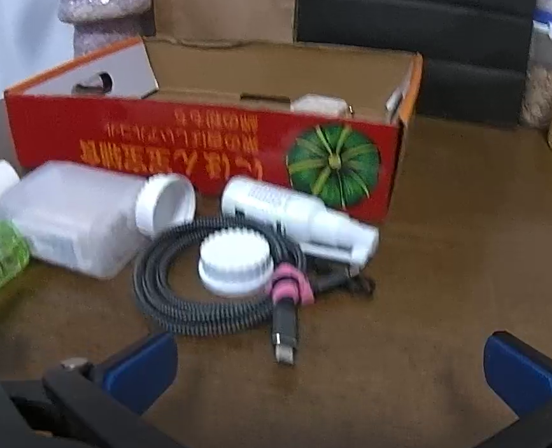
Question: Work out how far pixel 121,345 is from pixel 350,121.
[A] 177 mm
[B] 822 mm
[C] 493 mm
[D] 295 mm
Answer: A

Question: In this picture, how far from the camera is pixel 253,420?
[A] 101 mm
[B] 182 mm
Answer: B

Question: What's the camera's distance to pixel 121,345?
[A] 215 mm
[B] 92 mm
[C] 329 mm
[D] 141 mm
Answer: A

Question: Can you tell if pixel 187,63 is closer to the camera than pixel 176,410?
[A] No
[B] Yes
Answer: A

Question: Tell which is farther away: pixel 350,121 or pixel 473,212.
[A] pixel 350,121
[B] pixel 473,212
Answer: B

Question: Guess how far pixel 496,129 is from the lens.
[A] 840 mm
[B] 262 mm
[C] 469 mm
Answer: C

